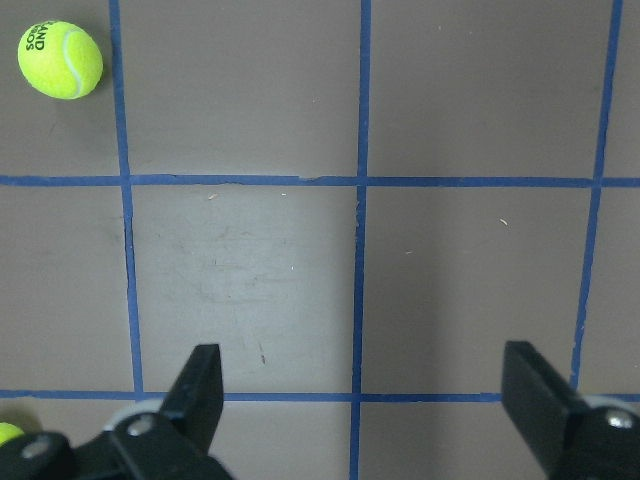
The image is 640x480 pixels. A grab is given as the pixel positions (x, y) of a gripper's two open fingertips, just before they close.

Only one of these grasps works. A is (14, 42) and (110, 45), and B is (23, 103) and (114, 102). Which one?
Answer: A

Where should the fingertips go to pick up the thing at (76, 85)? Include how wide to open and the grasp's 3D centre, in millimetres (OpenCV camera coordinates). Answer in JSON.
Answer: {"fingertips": [[53, 108], [75, 12]], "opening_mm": 87, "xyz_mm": [-238, -160, 421]}

